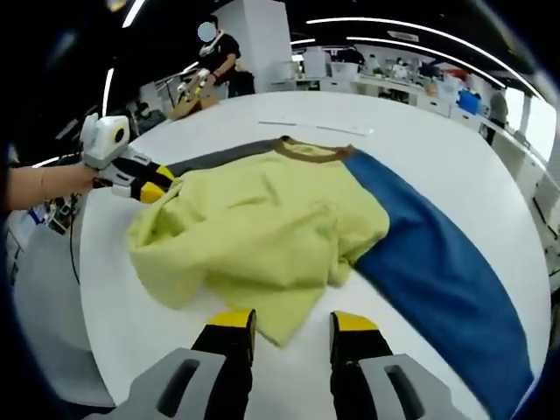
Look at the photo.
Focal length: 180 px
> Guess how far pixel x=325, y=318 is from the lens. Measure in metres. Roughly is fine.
0.12m from the camera.
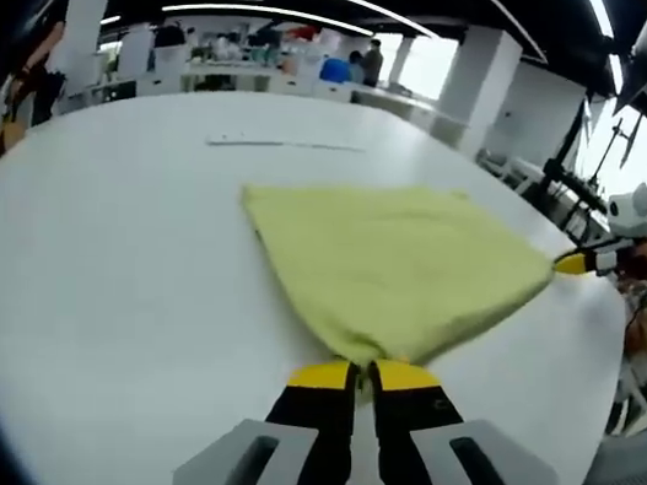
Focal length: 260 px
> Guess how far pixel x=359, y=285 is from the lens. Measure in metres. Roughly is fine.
0.17m from the camera.
